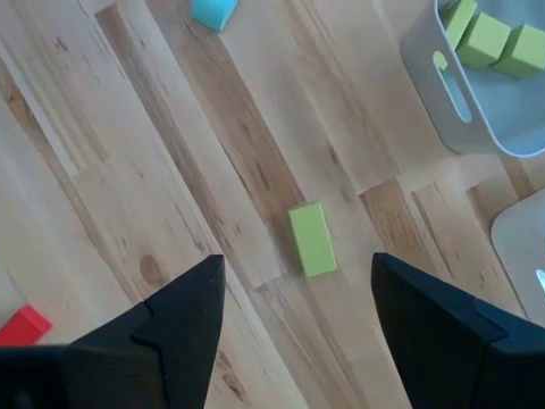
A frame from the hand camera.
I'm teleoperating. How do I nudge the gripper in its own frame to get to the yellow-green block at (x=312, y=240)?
Right by 28 millimetres, down by 86 millimetres, forward by 196 millimetres.
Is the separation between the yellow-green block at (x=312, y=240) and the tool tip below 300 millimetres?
Yes.
